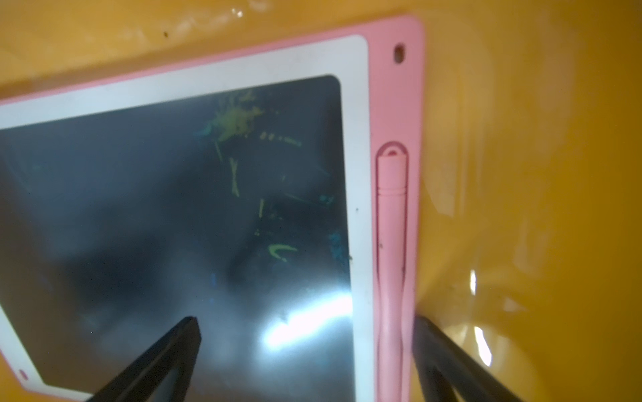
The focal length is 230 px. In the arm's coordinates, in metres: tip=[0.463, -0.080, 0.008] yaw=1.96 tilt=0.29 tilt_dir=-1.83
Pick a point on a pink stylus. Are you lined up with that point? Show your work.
Pink stylus: at (391, 244)
Spot straight below the gripper: (310, 330)
Error right in the image ≈ 0.028 m
Error up in the image ≈ 0.042 m
Image right, in the arm's axes = (cos(yaw), sin(yaw)) = (cos(1.96), sin(1.96)) = (-0.379, 0.925)
Image up, in the arm's axes = (-sin(yaw), cos(yaw)) = (-0.925, -0.379)
Move = error right × image right + error up × image up = 0.028 × (-0.379, 0.925) + 0.042 × (-0.925, -0.379) = (-0.049, 0.010) m
Goal = tip + move = (0.463, -0.080) + (-0.049, 0.010) = (0.414, -0.070) m
Distance to move = √((-0.049)² + 0.010²) = 0.050 m
Lined up (within 0.02 m)? 0.050 ≥ 0.02, so no
